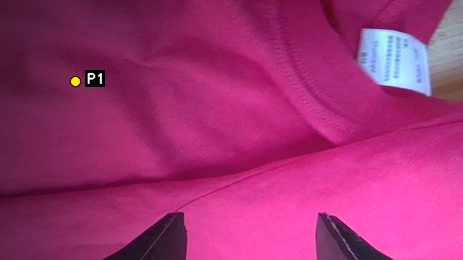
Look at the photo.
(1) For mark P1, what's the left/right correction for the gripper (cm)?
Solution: left by 9.2 centimeters
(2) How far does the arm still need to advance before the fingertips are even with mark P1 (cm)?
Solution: 10.4 centimeters
